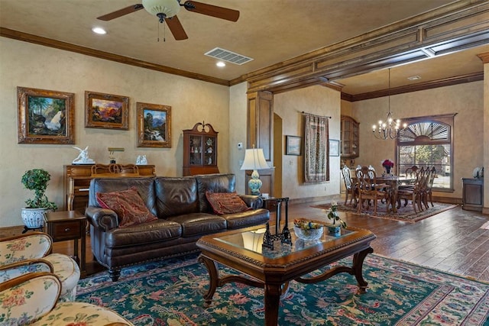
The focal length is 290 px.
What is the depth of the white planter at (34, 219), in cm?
433.6
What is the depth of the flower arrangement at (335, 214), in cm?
268.4
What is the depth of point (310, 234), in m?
2.41
